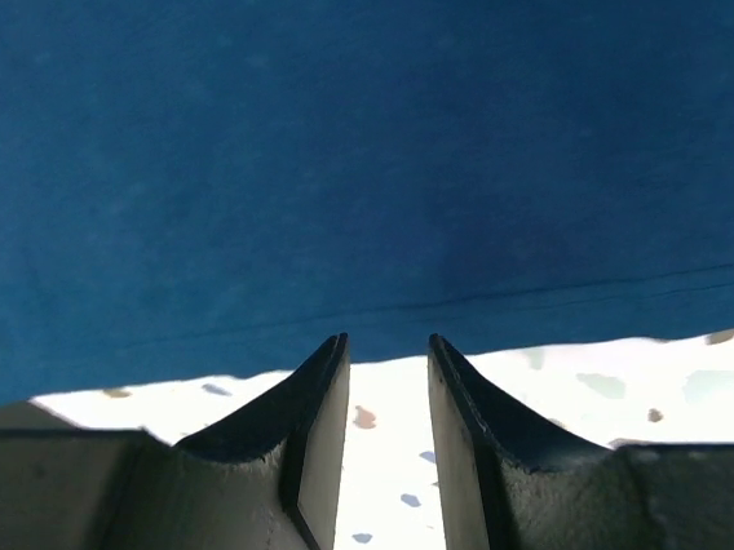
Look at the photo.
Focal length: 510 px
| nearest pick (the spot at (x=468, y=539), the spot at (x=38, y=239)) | the spot at (x=468, y=539) |
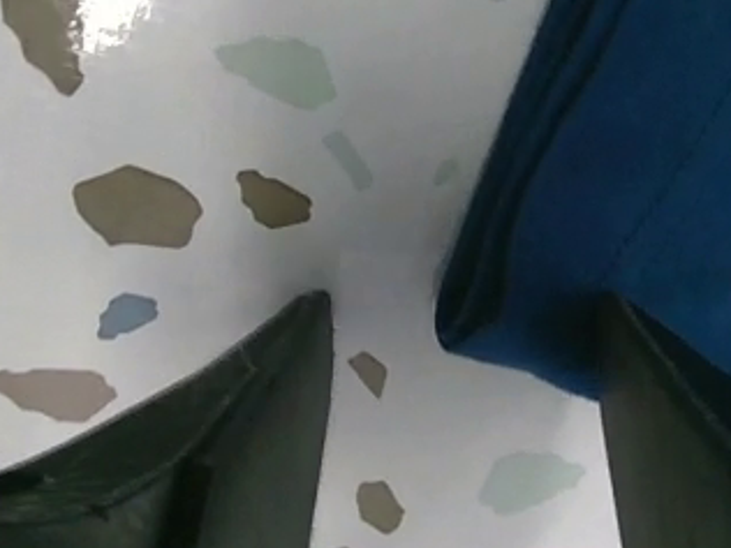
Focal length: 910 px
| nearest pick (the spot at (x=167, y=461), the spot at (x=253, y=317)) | the spot at (x=167, y=461) |
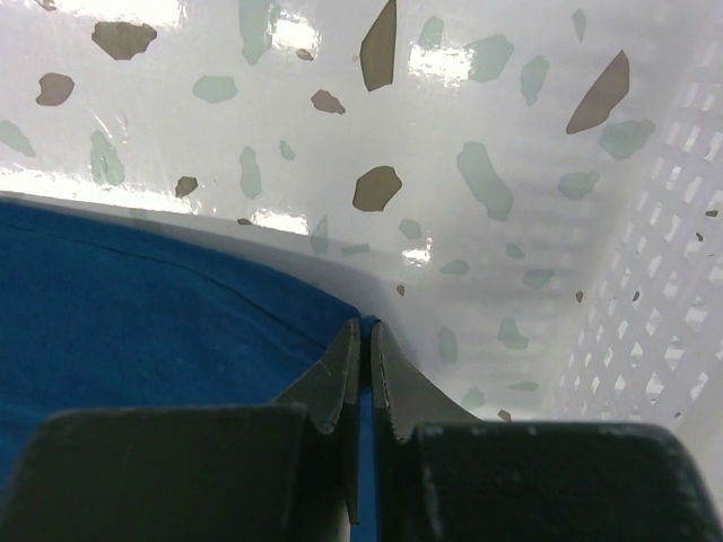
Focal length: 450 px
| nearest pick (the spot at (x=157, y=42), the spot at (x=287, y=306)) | the spot at (x=157, y=42) |
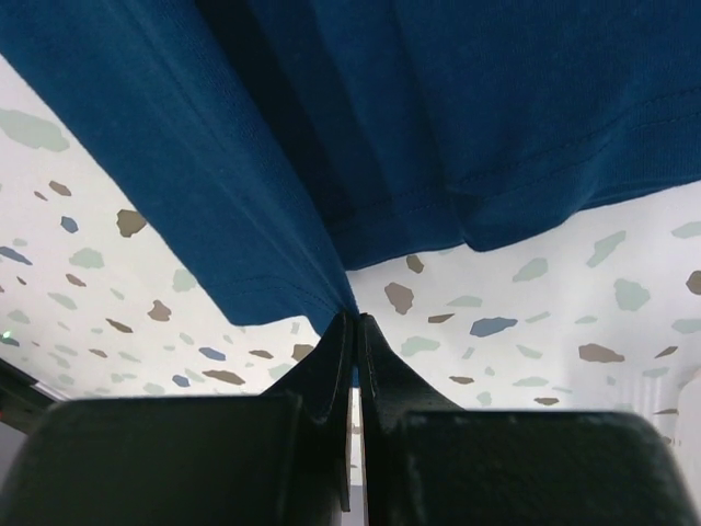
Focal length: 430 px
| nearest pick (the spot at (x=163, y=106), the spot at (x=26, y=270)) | the spot at (x=163, y=106) |
